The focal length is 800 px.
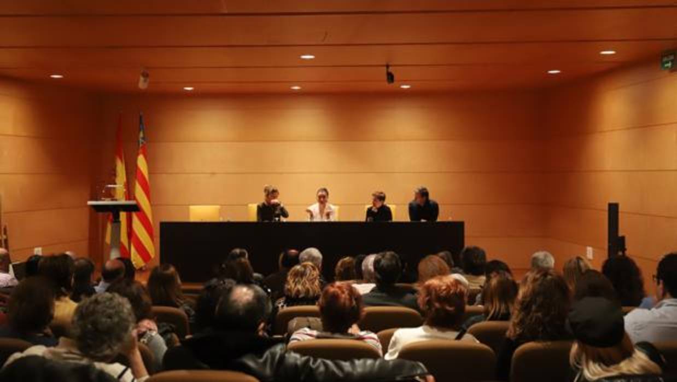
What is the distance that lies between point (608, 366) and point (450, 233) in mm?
7733

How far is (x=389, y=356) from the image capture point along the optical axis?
12.7 ft

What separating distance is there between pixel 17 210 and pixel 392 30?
663cm

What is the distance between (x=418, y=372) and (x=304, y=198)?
36.6ft

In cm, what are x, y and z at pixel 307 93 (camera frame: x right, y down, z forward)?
(-53, -167, 1367)

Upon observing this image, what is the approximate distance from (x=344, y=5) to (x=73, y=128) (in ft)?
25.0

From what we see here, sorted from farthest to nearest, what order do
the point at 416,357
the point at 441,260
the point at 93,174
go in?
the point at 93,174, the point at 441,260, the point at 416,357

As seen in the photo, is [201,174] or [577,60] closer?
[577,60]

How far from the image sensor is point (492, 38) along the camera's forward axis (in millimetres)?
8500

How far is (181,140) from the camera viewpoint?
1373cm

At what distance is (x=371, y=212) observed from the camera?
10914mm

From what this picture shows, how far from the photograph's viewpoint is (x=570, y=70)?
11.1 metres

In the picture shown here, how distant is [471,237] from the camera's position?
13773 mm

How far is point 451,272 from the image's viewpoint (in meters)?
6.58

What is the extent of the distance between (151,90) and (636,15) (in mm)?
8201

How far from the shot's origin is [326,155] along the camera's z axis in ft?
45.1

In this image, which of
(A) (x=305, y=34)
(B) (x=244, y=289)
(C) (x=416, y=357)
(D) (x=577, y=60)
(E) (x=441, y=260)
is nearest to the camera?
(B) (x=244, y=289)

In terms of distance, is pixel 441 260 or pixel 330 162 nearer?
pixel 441 260

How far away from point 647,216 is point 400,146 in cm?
477

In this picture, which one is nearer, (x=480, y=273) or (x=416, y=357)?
(x=416, y=357)

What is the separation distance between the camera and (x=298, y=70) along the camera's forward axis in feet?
35.9

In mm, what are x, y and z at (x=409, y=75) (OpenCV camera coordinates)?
(1015, -1650, 11469)

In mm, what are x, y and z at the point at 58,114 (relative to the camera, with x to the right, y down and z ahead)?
(-4464, -1224, 12742)
